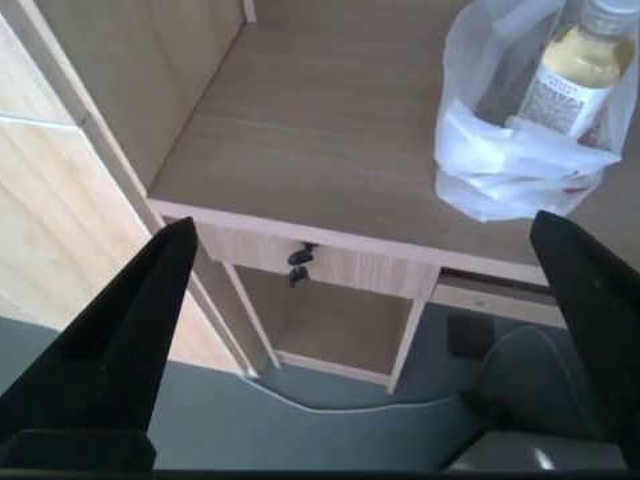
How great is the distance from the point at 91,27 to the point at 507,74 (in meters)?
0.463

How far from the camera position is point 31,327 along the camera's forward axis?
1.252 m

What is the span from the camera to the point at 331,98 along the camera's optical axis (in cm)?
55.0

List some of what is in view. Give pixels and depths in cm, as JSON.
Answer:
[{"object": "bag", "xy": [495, 160], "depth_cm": 38.5}]

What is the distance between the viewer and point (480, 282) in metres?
0.519

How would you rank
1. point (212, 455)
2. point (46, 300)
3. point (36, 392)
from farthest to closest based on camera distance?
point (212, 455) > point (46, 300) > point (36, 392)

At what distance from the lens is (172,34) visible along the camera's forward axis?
18.68 inches

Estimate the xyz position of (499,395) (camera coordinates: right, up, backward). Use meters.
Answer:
(0.428, -0.370, -1.028)

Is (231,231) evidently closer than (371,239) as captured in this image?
No

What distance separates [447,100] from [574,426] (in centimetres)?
93.2

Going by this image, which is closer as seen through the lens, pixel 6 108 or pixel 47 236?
pixel 6 108

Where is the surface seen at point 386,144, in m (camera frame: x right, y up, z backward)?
(0.076, 0.108, -0.502)

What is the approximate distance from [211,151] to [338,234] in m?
0.184

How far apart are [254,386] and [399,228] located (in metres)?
0.787

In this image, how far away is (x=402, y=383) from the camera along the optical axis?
1060 millimetres

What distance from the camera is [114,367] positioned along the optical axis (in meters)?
0.086

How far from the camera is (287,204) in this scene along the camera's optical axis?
0.460 m

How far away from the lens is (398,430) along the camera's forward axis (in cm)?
100.5
